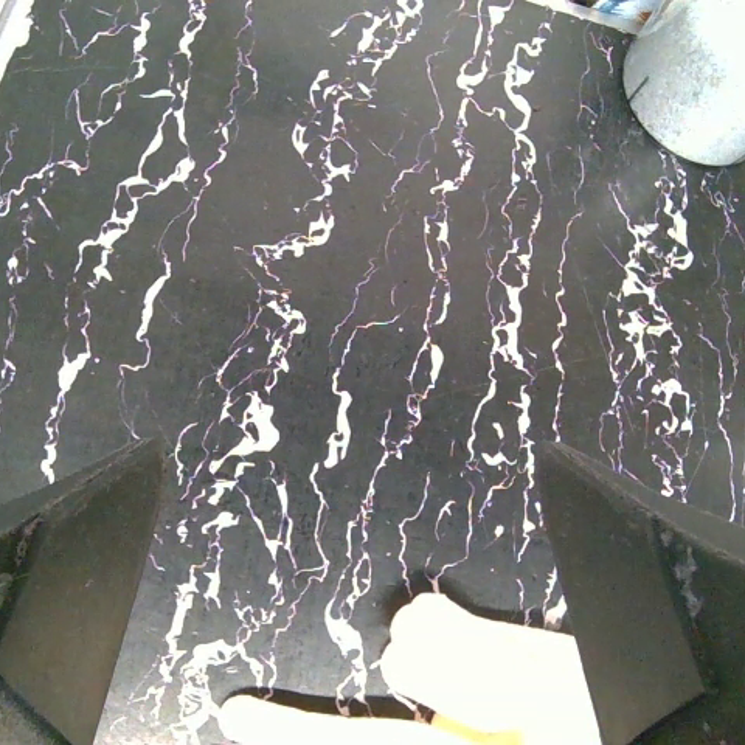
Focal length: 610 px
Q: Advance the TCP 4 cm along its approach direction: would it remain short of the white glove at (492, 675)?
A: No.
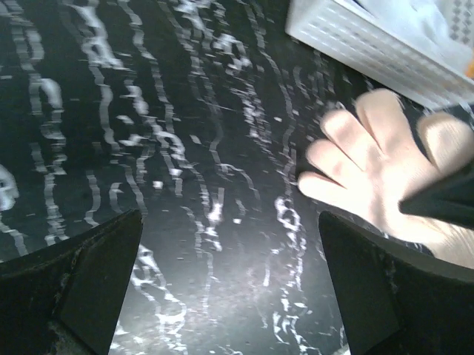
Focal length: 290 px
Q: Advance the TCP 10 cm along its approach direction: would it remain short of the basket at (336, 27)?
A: Yes.
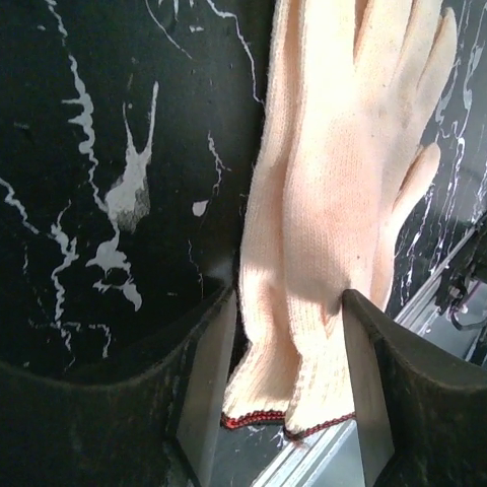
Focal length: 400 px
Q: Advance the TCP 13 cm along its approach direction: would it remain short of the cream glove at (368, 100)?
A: No.
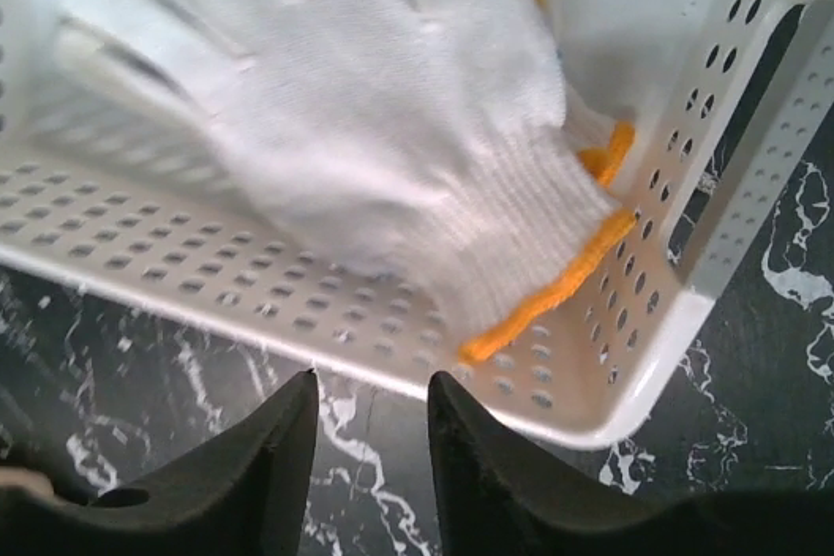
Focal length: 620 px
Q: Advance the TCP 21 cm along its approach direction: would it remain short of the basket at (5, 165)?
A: No.
